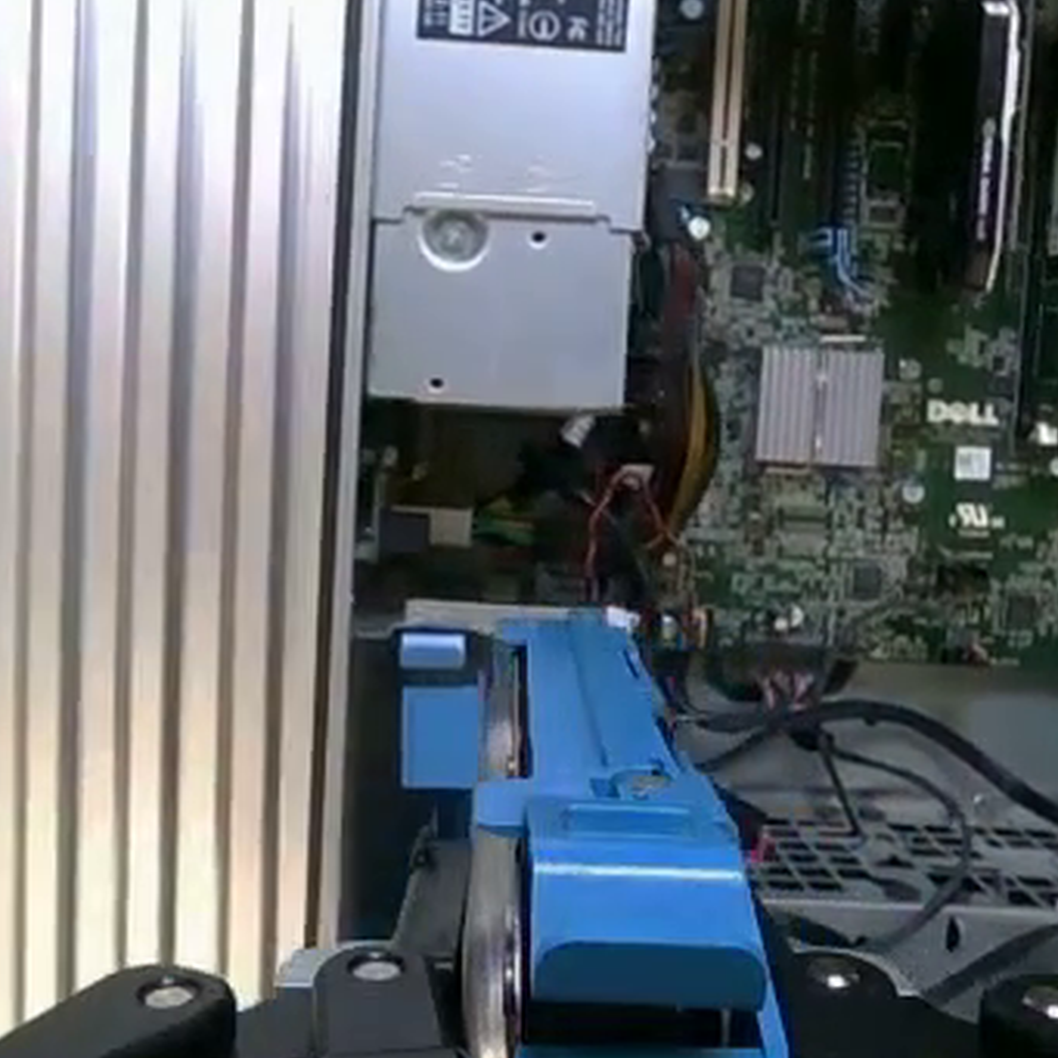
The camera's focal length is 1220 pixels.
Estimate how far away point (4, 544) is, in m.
0.470
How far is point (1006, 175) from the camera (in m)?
0.369
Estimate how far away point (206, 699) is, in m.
0.475
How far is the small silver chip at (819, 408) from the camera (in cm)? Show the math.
Physical size ≈ 4.3 cm
Opposite edges: (819, 345), (819, 466)
Size in the image = 466 - 345 = 121 px
Depth = focal length * physical size / size in the image = 1220 * 4.3 / 121 = 43.4 cm
